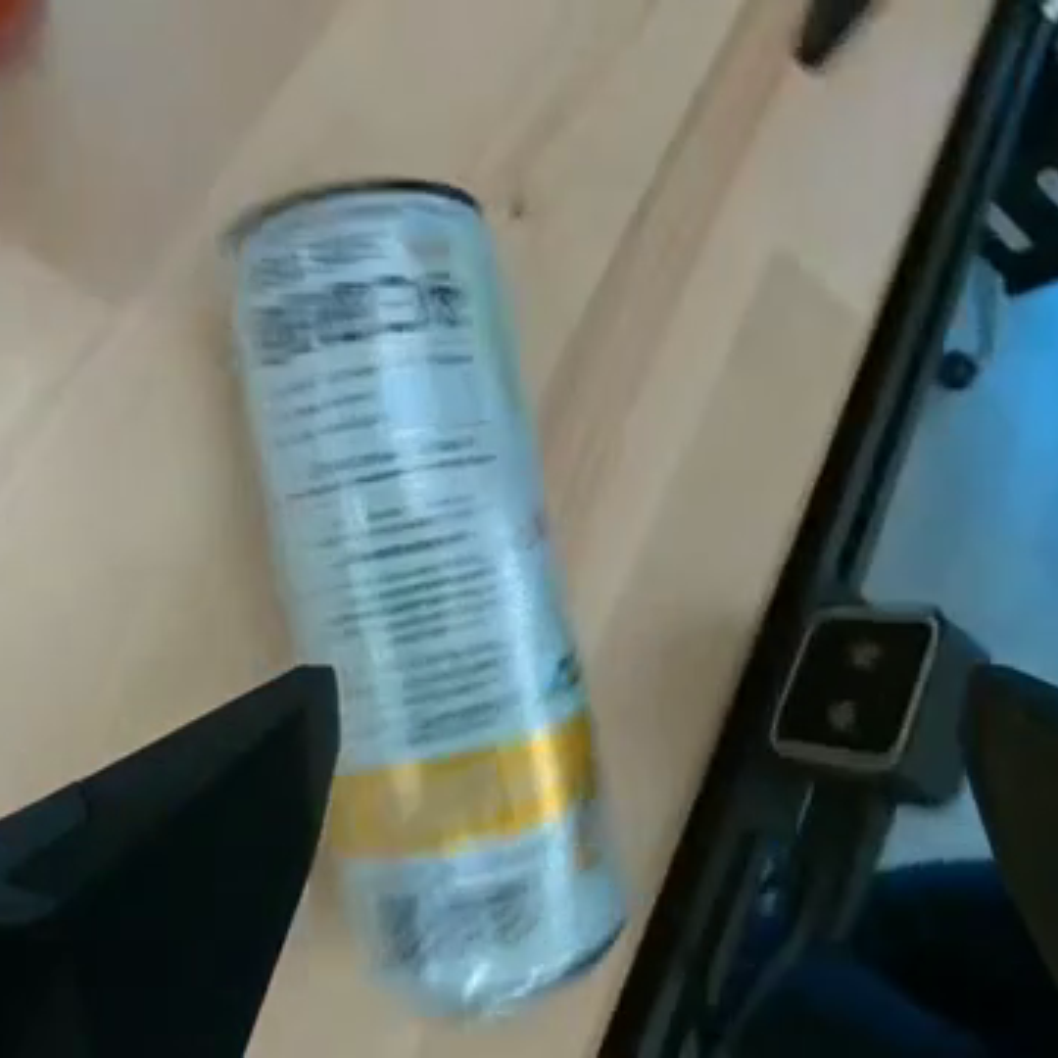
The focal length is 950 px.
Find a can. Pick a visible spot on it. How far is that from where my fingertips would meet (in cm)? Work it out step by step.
Where the fingertips would meet: at (640, 705), depth ≈ 11.0 cm
Can: at (377, 348), depth ≈ 17.8 cm
Ahead = object depth - fingertip depth = 17.8 - 11.0 = 6.8 cm
Right of the fingertips ≈ -4.3 cm
Down from the fingertips ≈ -5.5 cm
Distance = sqrt(ahead^2 + right^2 + down^2) = sqrt(6.8^2 + (-4.3)^2 + (-5.5)^2) = 9.7 cm
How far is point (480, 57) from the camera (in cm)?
25.5
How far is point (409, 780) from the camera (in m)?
0.179
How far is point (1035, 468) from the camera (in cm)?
167.0
